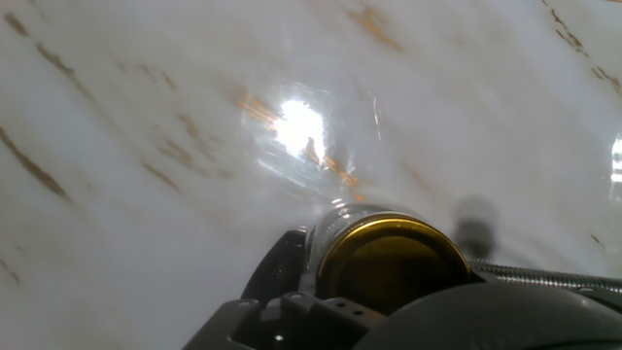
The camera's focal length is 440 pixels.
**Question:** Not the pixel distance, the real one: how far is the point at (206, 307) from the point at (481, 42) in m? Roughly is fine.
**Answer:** Close to 0.26 meters.

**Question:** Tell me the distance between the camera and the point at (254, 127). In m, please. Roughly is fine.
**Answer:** 0.29 meters from the camera.

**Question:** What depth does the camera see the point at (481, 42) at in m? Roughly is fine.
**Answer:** Maybe 0.30 meters.

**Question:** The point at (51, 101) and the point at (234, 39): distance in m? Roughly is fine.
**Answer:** About 0.13 meters.

